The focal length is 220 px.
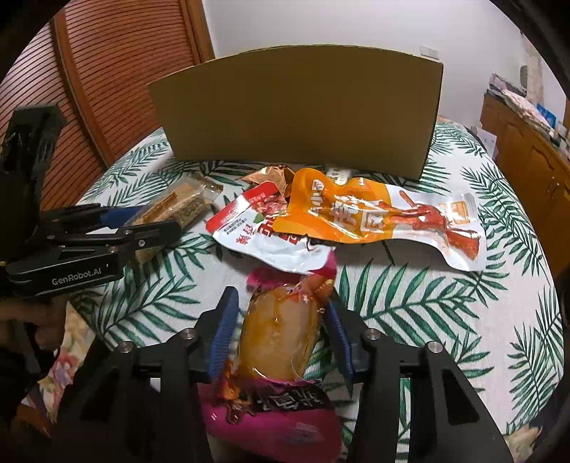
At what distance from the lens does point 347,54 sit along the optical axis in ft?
0.390

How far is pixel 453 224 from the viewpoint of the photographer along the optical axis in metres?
0.135

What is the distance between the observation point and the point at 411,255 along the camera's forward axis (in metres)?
0.137

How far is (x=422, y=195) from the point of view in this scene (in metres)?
0.155

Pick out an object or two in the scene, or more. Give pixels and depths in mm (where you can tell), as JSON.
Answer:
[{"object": "small brown wrapper", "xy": [271, 175], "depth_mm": 175}, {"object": "wooden louvred door", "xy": [107, 71]}, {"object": "orange pouch", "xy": [374, 214], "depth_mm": 140}, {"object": "cardboard box", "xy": [299, 110], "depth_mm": 174}, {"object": "red-and-white pouch", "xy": [264, 232], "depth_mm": 147}]

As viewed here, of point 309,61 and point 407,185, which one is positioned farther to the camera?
point 407,185

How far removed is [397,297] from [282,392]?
0.089 meters

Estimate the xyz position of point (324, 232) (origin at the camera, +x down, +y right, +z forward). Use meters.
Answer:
(-0.003, 0.029, 0.140)

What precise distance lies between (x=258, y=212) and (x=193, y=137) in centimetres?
15.6

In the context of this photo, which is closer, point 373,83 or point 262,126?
point 373,83

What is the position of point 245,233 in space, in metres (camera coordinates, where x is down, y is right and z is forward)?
(-0.002, -0.022, 0.148)

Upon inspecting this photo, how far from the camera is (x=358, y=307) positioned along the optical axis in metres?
0.121

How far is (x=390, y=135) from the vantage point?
0.534 feet

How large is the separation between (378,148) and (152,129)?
953mm

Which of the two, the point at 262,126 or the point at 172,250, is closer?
the point at 172,250

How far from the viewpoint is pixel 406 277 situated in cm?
12.7

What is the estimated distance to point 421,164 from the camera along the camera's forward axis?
171 mm

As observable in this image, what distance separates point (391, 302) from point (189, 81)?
0.261 metres
